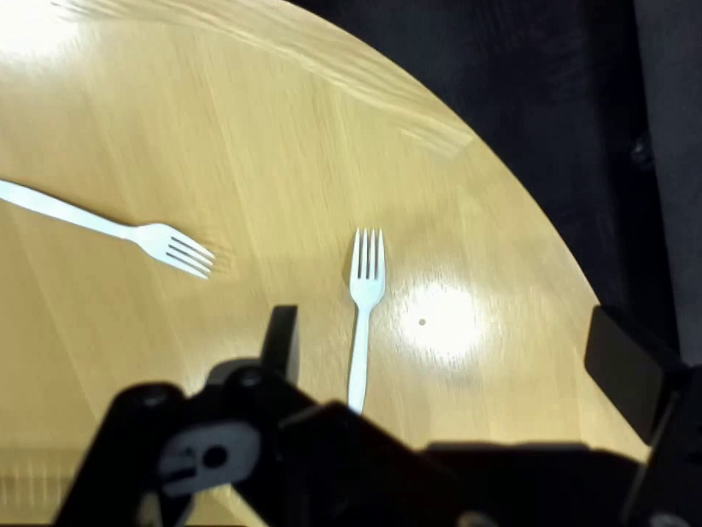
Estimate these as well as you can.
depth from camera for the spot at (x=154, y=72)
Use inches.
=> approximately 13.0 in
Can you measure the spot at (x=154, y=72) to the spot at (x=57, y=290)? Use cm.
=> approximately 16.4 cm
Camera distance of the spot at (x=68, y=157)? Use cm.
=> approximately 34.2 cm
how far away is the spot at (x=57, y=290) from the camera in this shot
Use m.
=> approximately 0.369 m
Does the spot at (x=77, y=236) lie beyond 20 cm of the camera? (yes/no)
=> yes
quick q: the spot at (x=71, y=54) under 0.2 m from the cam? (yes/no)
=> no
